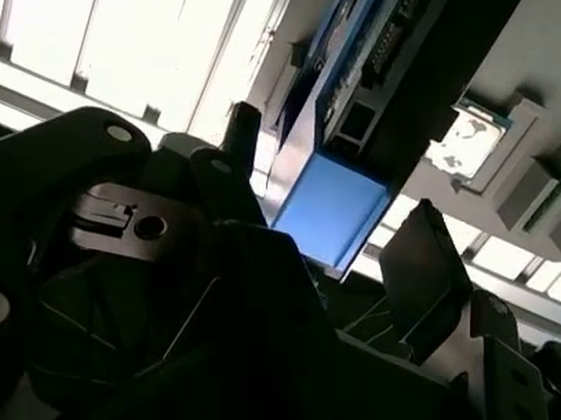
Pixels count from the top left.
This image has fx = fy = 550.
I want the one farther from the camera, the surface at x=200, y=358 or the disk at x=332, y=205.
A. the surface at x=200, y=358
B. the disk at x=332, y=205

B

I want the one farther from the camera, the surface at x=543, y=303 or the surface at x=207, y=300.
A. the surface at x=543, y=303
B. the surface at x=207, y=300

A

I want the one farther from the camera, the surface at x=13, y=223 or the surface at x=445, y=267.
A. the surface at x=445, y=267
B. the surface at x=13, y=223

A

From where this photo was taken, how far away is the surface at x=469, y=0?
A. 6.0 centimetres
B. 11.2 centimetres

B

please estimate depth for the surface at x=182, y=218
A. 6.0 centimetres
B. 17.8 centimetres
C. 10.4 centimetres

C

